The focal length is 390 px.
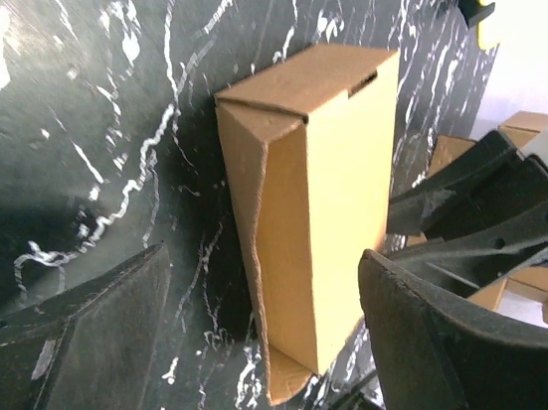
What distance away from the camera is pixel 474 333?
6.8cm

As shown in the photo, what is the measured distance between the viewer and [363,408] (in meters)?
0.51

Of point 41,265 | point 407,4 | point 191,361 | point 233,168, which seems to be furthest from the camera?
point 407,4

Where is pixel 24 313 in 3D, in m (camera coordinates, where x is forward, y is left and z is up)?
(0.081, 0.053, -0.023)

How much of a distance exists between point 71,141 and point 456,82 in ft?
1.66

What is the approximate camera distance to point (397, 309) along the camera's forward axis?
10.4 centimetres

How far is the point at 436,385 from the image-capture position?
0.08m

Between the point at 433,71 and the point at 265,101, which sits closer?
the point at 265,101

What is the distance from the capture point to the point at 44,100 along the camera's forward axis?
12.0 cm

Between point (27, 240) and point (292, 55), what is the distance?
0.522 ft

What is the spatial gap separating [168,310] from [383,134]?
0.15 metres

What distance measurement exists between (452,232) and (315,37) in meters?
0.18

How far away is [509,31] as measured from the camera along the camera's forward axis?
0.45m

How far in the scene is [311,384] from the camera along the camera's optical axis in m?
0.39

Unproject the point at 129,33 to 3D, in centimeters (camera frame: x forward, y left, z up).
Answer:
(13.7, 5.1, 6.1)

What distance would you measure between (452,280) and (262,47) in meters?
0.20

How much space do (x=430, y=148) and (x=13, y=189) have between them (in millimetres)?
469

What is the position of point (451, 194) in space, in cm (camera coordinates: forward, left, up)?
(28.6, -12.9, 0.8)

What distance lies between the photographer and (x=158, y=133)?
15.9 cm

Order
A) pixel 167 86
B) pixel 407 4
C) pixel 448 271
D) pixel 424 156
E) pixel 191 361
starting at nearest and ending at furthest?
1. pixel 167 86
2. pixel 191 361
3. pixel 448 271
4. pixel 407 4
5. pixel 424 156

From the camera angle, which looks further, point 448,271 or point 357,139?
point 448,271

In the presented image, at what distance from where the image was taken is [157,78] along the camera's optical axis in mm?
151
